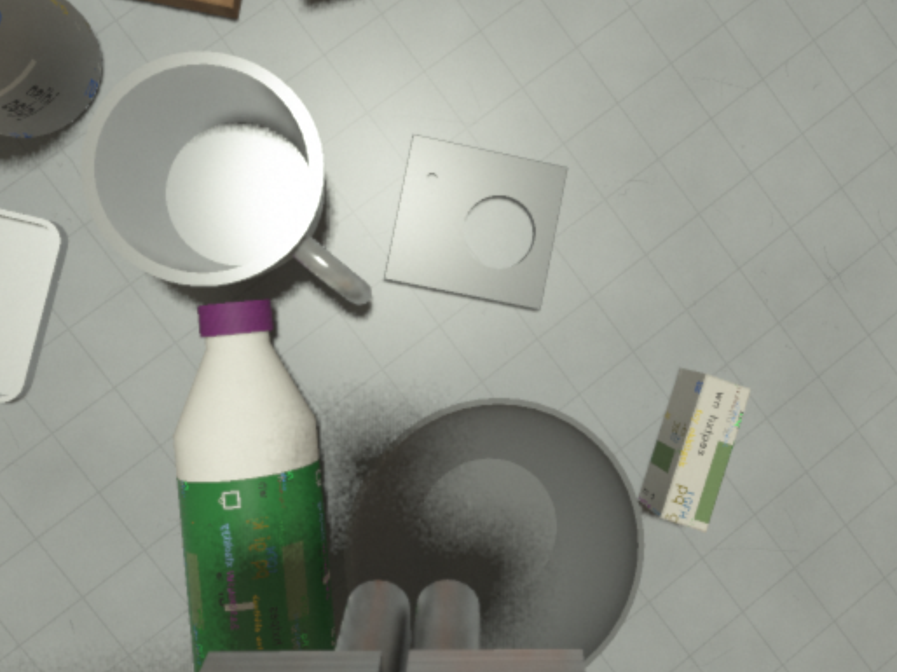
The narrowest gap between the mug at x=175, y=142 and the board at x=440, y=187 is 1.9 centimeters.
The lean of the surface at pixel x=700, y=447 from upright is 90 deg.
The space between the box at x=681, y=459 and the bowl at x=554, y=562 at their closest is 1.0 centimeters.
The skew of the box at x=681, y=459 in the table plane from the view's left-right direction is 71 deg.
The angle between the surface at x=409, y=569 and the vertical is 55 deg.
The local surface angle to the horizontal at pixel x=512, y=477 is 0 deg.
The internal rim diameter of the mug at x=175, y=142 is 7.6 centimeters.
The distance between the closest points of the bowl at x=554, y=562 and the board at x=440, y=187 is 4.7 centimeters.
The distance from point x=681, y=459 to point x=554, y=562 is 7.8 centimeters.
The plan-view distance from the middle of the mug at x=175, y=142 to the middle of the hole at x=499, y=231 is 11.8 centimeters.
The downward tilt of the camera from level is 85 deg.
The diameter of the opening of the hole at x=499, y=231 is 3.4 centimeters.
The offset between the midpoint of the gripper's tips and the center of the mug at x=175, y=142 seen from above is 11.2 centimeters.
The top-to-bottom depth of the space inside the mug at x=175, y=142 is 8.3 centimeters.
